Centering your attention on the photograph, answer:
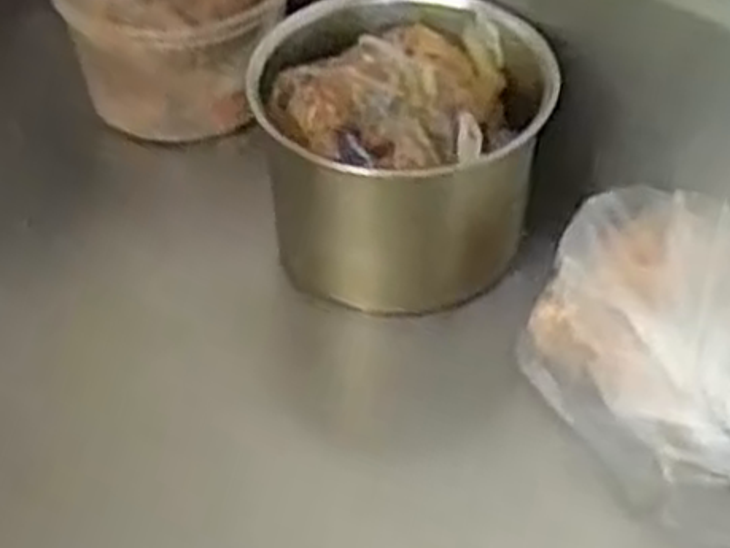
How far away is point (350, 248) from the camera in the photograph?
2.154 feet

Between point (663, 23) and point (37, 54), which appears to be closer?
point (663, 23)

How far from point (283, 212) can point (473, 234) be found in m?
0.105

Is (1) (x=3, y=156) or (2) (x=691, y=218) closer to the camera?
(2) (x=691, y=218)

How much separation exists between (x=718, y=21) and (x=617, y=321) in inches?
6.25

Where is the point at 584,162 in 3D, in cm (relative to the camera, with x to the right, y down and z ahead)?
(12.2, -6.2, 70.4)

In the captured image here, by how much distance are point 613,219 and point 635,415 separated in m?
0.105

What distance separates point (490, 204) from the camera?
0.647m

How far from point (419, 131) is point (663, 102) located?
13.0cm

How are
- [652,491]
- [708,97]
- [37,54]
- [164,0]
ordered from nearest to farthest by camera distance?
[652,491], [708,97], [164,0], [37,54]

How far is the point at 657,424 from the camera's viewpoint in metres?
0.567

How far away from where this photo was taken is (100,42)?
0.728m

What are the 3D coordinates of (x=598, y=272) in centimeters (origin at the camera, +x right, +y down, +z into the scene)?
(11.1, 0.0, 59.5)

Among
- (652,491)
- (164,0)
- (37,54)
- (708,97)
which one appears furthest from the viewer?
(37,54)

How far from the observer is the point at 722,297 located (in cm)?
56.9

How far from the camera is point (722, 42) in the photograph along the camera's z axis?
0.618 metres

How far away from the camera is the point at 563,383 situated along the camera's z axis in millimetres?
599

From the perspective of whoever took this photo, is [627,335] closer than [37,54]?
Yes

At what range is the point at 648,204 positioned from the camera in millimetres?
633

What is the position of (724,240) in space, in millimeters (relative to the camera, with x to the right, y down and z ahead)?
(172, -16, 607)

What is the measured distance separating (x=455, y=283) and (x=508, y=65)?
0.119 metres

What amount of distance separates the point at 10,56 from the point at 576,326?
1.527 ft

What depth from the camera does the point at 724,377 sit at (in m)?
0.520
